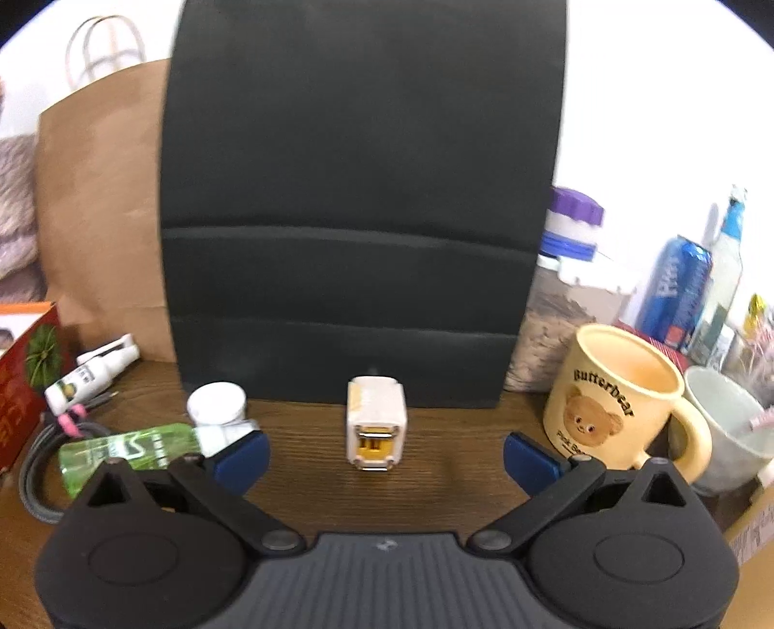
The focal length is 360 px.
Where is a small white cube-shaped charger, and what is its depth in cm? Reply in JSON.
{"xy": [376, 425], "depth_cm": 20.5}
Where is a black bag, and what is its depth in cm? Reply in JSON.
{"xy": [363, 208], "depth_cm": 20.8}
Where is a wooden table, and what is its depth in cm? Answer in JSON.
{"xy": [436, 484], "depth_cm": 21.6}
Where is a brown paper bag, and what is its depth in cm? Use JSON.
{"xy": [102, 203], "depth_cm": 21.9}
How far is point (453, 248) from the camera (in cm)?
22.3
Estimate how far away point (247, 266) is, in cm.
21.9
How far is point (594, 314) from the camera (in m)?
0.263
